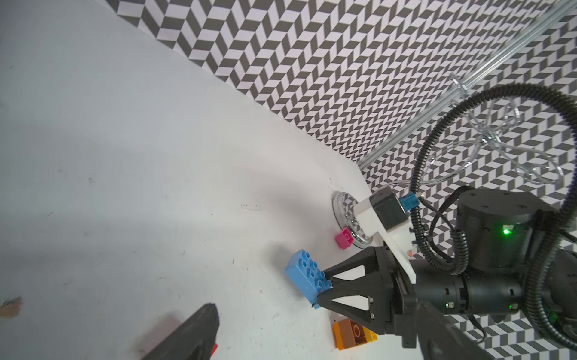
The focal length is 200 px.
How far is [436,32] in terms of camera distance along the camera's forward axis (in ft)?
1.76

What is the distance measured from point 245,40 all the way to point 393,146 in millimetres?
673

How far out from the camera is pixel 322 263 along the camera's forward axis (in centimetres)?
35.5

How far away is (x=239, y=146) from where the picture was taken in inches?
13.71

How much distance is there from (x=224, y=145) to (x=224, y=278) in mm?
195

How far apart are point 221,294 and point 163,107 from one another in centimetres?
24.4

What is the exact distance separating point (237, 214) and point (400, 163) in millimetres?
745

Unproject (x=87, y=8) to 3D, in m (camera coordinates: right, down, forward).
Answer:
(-0.289, -0.228, 0.267)

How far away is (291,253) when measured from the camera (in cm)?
31.4

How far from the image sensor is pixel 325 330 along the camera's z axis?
284 mm

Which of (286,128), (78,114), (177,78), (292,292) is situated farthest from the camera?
(286,128)

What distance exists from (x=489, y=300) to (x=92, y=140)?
16.38 inches

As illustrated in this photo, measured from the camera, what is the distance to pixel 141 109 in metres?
0.25

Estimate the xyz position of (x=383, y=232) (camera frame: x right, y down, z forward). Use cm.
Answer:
(7.6, 3.6, 20.1)

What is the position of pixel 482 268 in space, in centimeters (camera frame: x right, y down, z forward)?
(17.3, 6.9, 19.8)

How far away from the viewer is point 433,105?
767mm

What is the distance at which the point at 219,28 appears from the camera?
363 mm

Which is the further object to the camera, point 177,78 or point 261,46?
point 261,46

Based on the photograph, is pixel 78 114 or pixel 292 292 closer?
pixel 78 114

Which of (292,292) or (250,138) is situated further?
(250,138)

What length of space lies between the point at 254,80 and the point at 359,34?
26.0 centimetres

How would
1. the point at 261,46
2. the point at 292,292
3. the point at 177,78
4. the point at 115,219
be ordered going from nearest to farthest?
the point at 115,219 < the point at 292,292 < the point at 177,78 < the point at 261,46

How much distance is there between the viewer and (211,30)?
36.2 cm
